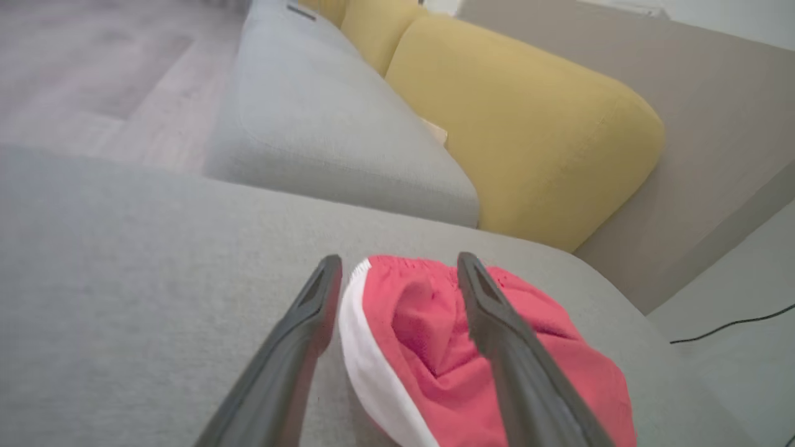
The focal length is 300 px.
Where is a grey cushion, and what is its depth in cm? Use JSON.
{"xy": [321, 137], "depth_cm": 53.1}
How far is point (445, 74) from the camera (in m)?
1.03
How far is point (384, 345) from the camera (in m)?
0.14
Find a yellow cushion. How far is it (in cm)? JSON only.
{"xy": [556, 132], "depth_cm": 63.8}
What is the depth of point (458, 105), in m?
0.93
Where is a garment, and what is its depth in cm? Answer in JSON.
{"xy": [390, 354], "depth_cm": 13.6}
